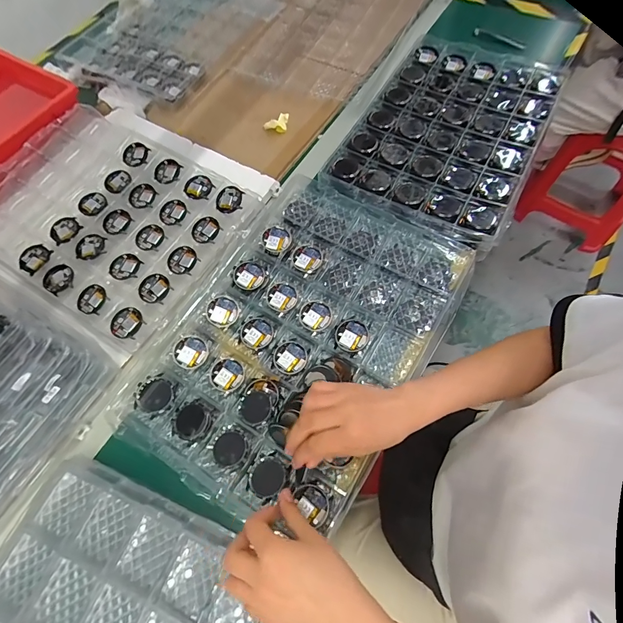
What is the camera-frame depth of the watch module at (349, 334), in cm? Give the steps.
Edge pixels: (334, 336), (369, 336)
Physical size across the view ~ 4.7 cm
Size in the image = 369 - 334 = 35 px
Focal length ~ 360 px
Distance = focal length * physical size / size in the image = 360 * 4.7 / 35 = 48.3 cm
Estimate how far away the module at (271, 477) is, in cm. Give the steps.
Edge pixels: (251, 494), (286, 458)
Physical size across the view ~ 5.8 cm
Size in the image = sqrt((286 - 251)**2 + (494 - 458)**2) = 50 px
Distance = focal length * physical size / size in the image = 360 * 5.8 / 50 = 41.8 cm
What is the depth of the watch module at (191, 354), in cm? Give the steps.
Edge pixels: (173, 352), (208, 352)
Physical size across the view ~ 4.7 cm
Size in the image = 208 - 173 = 35 px
Distance = focal length * physical size / size in the image = 360 * 4.7 / 35 = 48.3 cm
